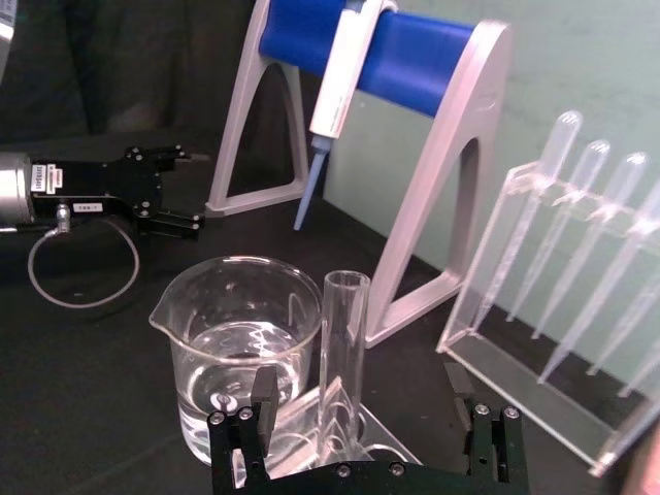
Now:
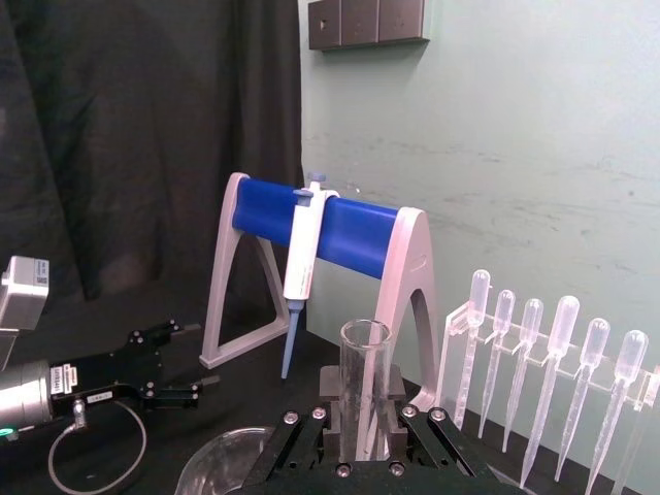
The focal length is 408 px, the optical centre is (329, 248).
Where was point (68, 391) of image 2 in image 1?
[51, 192]
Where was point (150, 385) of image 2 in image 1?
[145, 204]
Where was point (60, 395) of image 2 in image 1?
[41, 194]
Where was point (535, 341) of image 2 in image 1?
[620, 209]
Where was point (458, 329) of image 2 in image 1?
[521, 186]
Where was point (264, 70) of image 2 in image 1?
out of view
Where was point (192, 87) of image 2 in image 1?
out of view
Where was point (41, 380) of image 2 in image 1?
[19, 171]
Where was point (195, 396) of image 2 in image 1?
[195, 226]
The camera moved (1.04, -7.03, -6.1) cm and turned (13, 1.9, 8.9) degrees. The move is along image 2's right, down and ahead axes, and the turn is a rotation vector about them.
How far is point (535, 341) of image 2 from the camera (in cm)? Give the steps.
Same point in image 1: (620, 209)
Lens distortion: small
Corrected for the turn = (620, 209) rotated by (-13, -1.9, -8.9) degrees = (596, 259)
Parallax in y = 259 − 341 = -82 px
Pixels from centre = 259 − 248 = 11 px
Depth = (focal length × move down − pixels from centre × move ahead) / parallax = (408 × (-7.03) − 11 × (-6.1)) / (-82) = (-2868.24 − (-67.1)) / (-82) = -2801.14 / (-82) = 34.2 cm
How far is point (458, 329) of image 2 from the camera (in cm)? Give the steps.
Same point in image 1: (521, 186)
Lens distortion: small
Corrected for the turn = (521, 186) rotated by (-13, -1.9, -8.9) degrees = (497, 252)
Parallax in y = 252 − 329 = -77 px
Pixels from centre = 252 − 248 = 4 px
Depth = (focal length × move down − pixels from centre × move ahead) / parallax = (408 × (-7.03) − 4 × (-6.1)) / (-77) = (-2868.24 − (-24.4)) / (-77) = -2843.84 / (-77) = 36.9 cm
